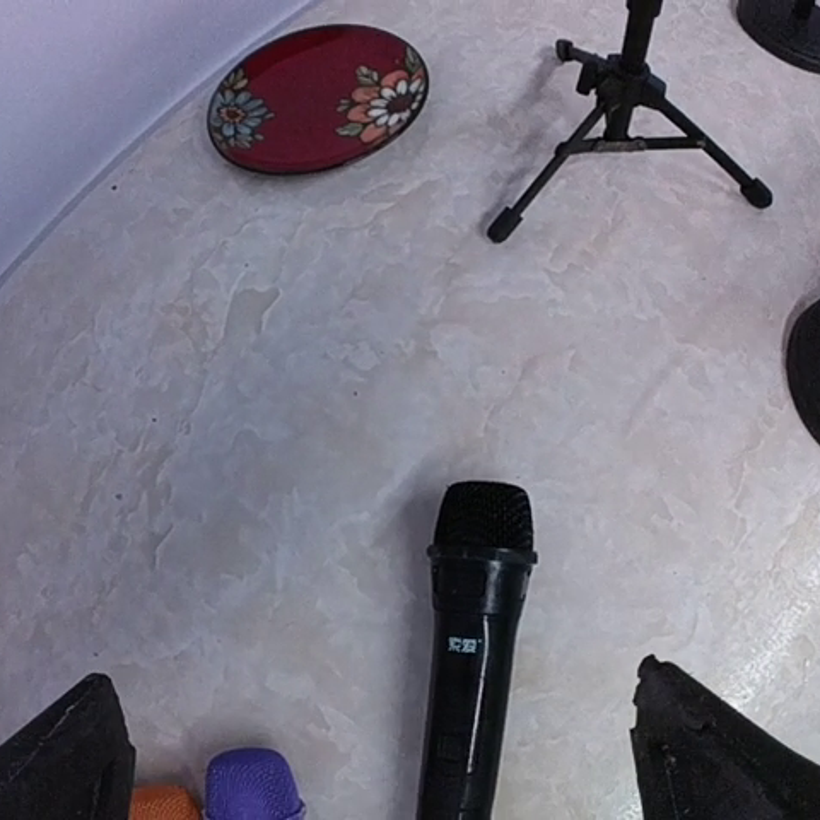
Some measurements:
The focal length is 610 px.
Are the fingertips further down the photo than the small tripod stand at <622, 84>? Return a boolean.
True
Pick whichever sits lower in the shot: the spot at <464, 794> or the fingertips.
The spot at <464, 794>
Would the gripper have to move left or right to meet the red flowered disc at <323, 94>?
Left
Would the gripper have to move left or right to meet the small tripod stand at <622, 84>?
Right
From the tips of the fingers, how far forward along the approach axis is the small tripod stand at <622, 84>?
26.9 cm
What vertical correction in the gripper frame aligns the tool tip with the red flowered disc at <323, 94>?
Up: 11.8 cm
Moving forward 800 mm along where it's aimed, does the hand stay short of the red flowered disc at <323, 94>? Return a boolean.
False
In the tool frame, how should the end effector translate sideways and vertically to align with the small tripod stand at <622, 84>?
Right: 13.9 cm / up: 12.6 cm
